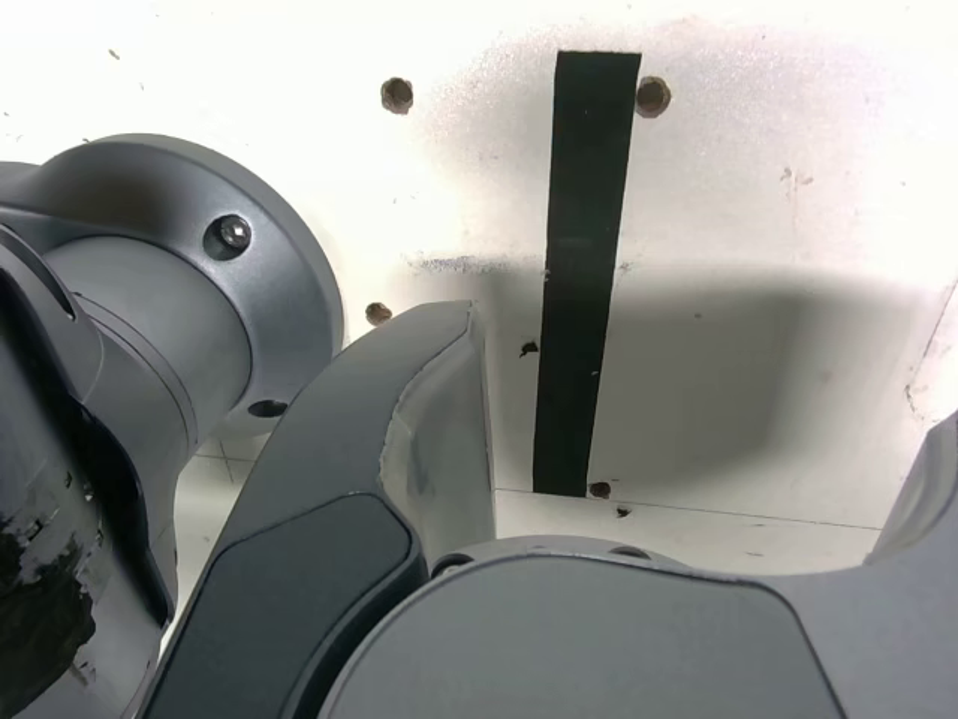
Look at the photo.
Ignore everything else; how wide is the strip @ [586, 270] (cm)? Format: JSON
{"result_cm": 2.0}

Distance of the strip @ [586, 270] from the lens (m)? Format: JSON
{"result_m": 0.171}

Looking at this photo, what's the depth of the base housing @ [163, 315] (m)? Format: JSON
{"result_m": 0.147}

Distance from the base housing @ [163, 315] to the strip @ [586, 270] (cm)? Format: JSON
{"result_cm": 11.5}

